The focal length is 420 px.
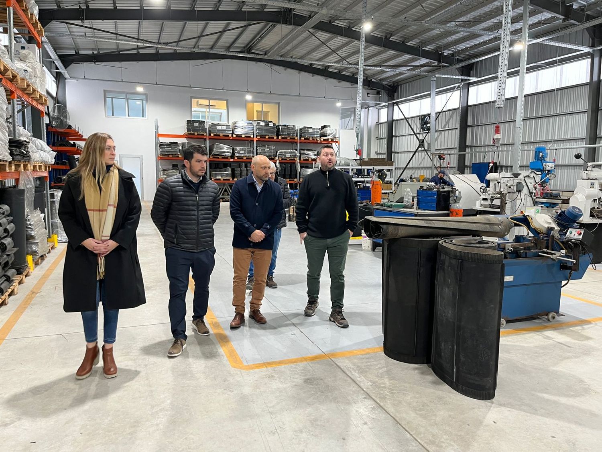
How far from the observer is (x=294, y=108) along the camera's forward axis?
22.9 meters

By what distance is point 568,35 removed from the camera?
1523cm

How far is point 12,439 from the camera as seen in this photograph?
8.09ft

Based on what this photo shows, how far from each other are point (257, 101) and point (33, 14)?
51.2 feet

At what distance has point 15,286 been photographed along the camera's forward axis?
542 cm

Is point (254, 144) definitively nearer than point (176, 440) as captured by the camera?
No

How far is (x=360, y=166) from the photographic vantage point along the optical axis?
1294cm

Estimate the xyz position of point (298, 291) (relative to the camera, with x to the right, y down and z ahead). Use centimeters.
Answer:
(-3, 91, 584)

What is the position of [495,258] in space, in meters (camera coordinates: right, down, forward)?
(1.37, 0.23, 2.94)

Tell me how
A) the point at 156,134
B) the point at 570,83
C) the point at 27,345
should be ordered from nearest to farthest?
1. the point at 27,345
2. the point at 570,83
3. the point at 156,134

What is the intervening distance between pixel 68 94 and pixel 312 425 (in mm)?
20391

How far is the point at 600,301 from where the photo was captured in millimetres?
5527

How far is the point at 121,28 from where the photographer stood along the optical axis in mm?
16297

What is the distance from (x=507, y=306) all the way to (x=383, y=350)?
1646 millimetres

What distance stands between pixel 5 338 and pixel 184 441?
102 inches

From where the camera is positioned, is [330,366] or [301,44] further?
[301,44]

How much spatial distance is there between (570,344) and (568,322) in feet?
2.41

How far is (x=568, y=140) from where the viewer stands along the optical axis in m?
15.6

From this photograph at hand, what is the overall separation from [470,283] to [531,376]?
1099 millimetres

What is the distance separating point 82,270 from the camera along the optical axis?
3.04 meters

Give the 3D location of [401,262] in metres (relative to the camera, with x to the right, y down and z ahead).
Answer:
(0.84, 0.31, 3.47)

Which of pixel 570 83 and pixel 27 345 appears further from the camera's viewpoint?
pixel 570 83

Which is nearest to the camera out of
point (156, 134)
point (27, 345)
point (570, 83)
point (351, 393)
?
point (351, 393)
